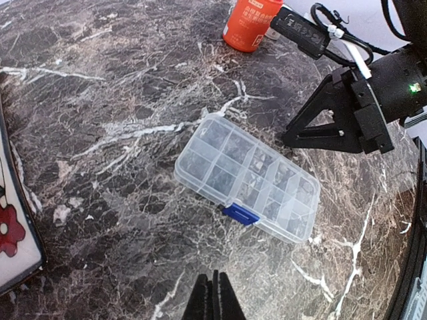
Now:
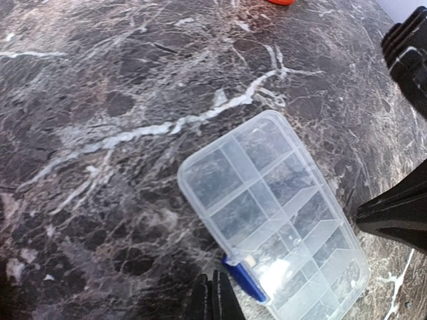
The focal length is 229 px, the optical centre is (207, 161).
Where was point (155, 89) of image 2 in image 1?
[165, 105]
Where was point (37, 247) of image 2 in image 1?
[83, 195]
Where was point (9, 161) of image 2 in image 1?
[65, 141]
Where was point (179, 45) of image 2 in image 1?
[178, 80]
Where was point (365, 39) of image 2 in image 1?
[314, 72]
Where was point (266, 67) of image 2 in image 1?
[234, 94]
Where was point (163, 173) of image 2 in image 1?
[171, 152]
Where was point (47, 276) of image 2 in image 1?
[89, 216]
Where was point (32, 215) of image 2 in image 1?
[82, 175]
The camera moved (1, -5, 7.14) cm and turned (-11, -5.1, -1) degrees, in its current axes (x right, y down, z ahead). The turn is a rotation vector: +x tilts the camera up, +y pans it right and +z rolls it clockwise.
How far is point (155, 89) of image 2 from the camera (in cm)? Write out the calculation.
Same point in image 1: (165, 105)
Lens distortion: small
Corrected for the turn = (165, 105) rotated by (11, 5.1, 1) degrees = (185, 56)
Shift in y = 56 − 89 = -33 px
Pixels from centre = 56 − 161 = -105 px
Depth = (focal length × move down − pixels from centre × move ahead) ÷ shift = (229 × (-5) − (-105) × 7.14) ÷ (-33) = (-1145 − (-749.7)) ÷ (-33) = -395.3 ÷ (-33) = 12.0 cm
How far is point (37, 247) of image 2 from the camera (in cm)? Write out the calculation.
Same point in image 1: (83, 195)
Lens distortion: too large to triangulate
Depth by eye ≈ 9.0 cm
